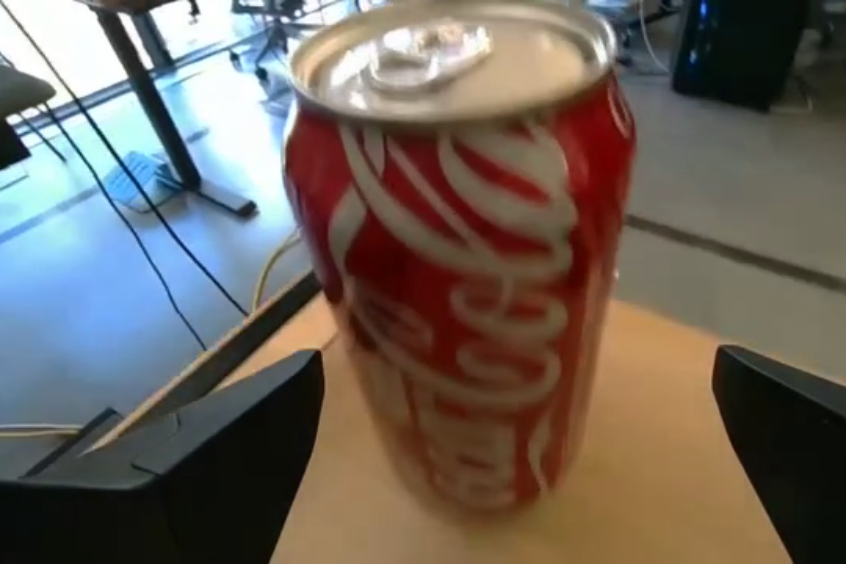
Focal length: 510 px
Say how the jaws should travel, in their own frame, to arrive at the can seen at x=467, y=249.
Left by 0.4 inches, up by 1.3 inches and back by 0.8 inches.
